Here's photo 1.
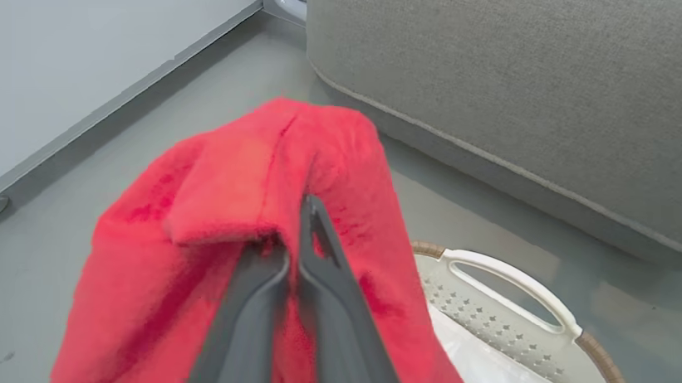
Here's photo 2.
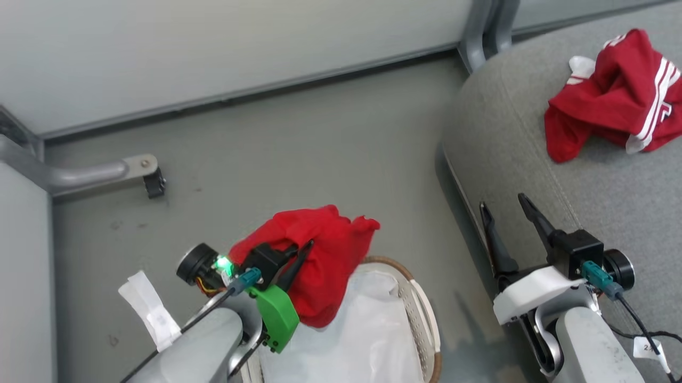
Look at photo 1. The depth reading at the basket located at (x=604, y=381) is 32.7 cm.
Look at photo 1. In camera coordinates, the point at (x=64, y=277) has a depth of 47.8 cm.
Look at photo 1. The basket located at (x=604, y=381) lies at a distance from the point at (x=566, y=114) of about 22.4 cm.
